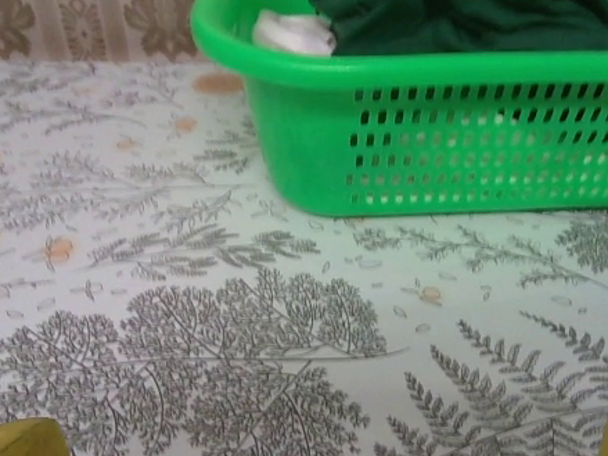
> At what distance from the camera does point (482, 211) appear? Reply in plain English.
The camera sees point (482, 211) at a depth of 28.8 centimetres.
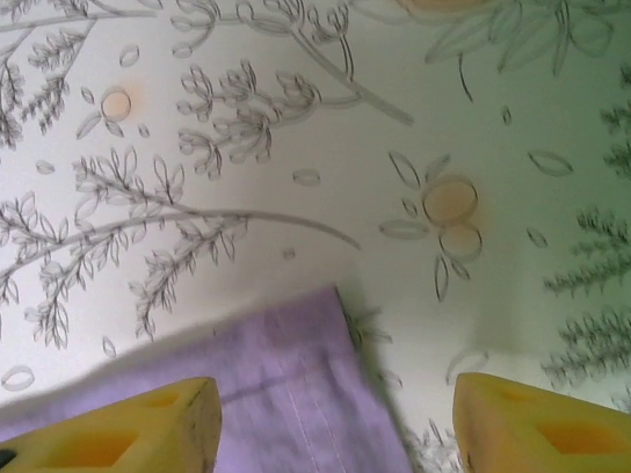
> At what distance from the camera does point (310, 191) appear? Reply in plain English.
The camera sees point (310, 191) at a depth of 11.4 centimetres.
